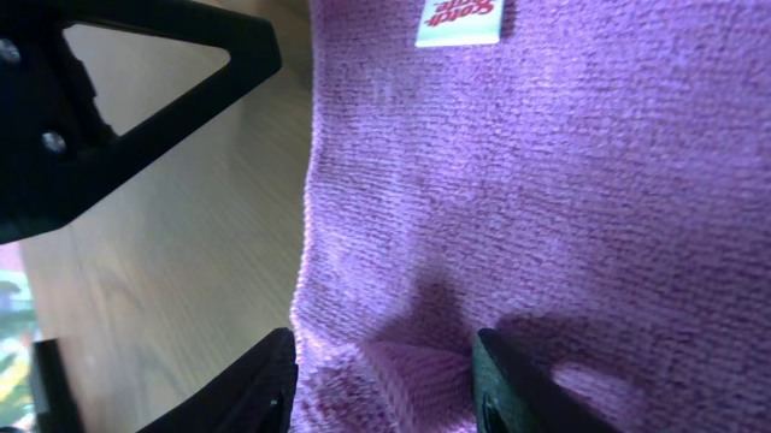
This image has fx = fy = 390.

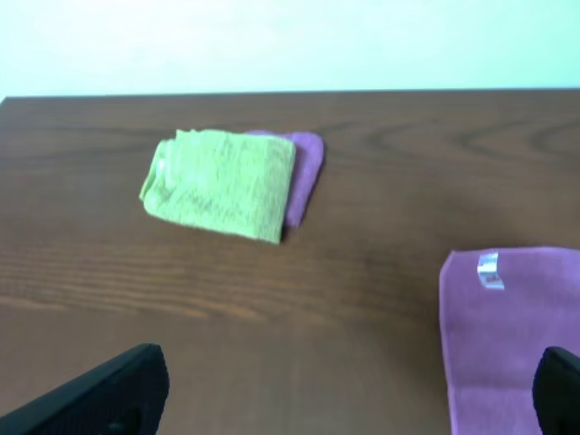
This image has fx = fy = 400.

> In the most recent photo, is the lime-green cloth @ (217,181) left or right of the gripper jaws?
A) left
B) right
A
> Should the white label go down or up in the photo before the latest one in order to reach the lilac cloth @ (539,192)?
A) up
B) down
B
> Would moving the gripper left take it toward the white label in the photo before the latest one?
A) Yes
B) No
B
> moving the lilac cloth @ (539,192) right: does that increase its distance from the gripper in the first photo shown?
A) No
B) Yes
B
